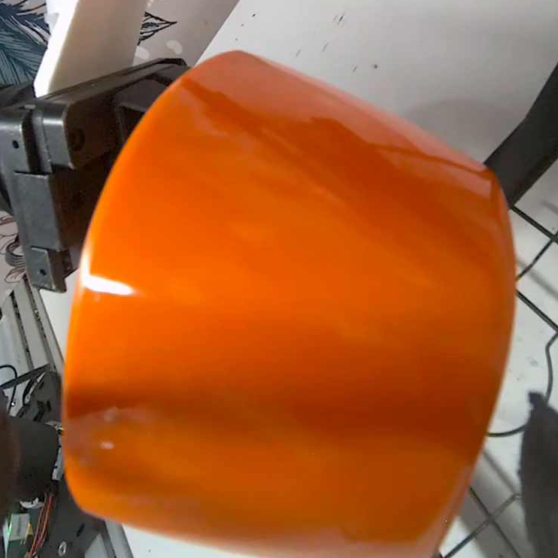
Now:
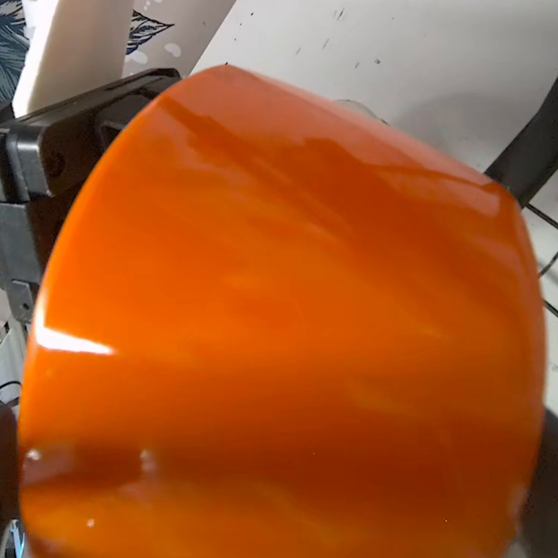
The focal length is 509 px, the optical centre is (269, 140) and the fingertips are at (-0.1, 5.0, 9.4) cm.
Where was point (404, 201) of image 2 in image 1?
[403, 176]
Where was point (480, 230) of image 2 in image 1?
[471, 206]
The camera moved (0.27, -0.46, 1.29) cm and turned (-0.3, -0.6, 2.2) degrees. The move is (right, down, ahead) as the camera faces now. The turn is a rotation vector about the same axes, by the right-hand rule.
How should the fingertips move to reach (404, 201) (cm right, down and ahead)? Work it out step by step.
In image 1: (403, 176)
Lens distortion: small
Without the rotation = (403, 176) rotated by (0.3, 0.6, -2.2) degrees = (410, 168)
Disparity in y = 168 - 201 = -33 px
Pixels from centre = 168 - 140 = 28 px
Depth = (focal length · move down - pixels from centre · move ahead) / disparity = (509 · (-0.46) - 28 · 1.29) / (-33) = (-234.14 - 36.12) / (-33) = -270.26 / (-33) = 8.2 cm
Right of the camera = (x - centre x) · depth / focal length = (404 - 269) · 8.2 / 509 = 2.2 cm
Down from the camera = (y - centre y) · depth / focal length = (201 - 140) · 8.2 / 509 = 1.0 cm
Offset = (right, down, depth) - fingertips = (2.2, 1.0, 8.2) - (-0.1, 5.0, 9.4) = (2.3, -4.0, -1.2) cm
Between the fingers? no
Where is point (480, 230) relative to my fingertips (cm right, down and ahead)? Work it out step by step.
In image 1: (471, 206)
Lens distortion: small
Without the rotation = (471, 206) rotated by (0.3, 0.6, -2.2) degrees = (479, 196)
Disparity in y = 196 - 230 = -34 px
Pixels from centre = 196 - 140 = 56 px
Depth = (focal length · move down - pixels from centre · move ahead) / disparity = (509 · (-0.46) - 56 · 1.29) / (-34) = (-234.14 - 72.24) / (-34) = -306.38 / (-34) = 9.0 cm
Right of the camera = (x - centre x) · depth / focal length = (480 - 269) · 9.0 / 509 = 3.7 cm
Down from the camera = (y - centre y) · depth / focal length = (230 - 140) · 9.0 / 509 = 1.6 cm
Offset = (right, down, depth) - fingertips = (3.7, 1.6, 9.0) - (-0.1, 5.0, 9.4) = (3.8, -3.4, -0.4) cm
Between the fingers? no
